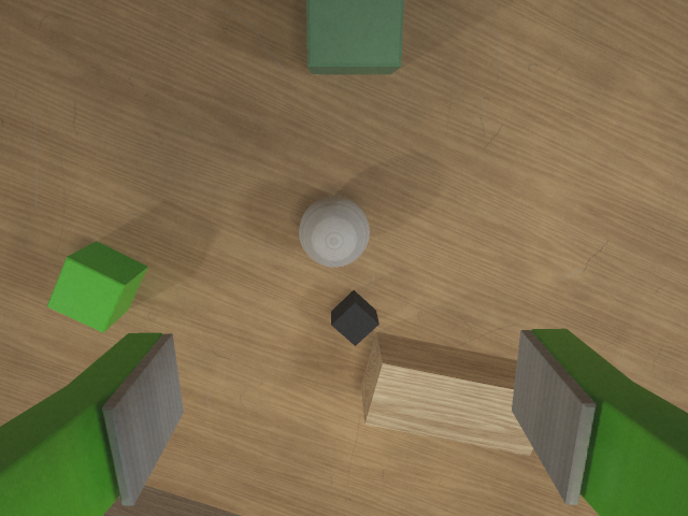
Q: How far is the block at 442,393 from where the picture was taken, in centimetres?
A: It's 26.3 cm away.
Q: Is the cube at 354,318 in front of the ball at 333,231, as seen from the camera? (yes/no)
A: no
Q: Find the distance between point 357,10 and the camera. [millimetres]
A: It's about 198 mm away.
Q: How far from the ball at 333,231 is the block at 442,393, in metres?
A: My estimate is 0.117 m.
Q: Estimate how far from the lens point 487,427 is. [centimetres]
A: Maybe 27.1 cm.
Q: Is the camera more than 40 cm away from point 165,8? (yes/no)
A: no
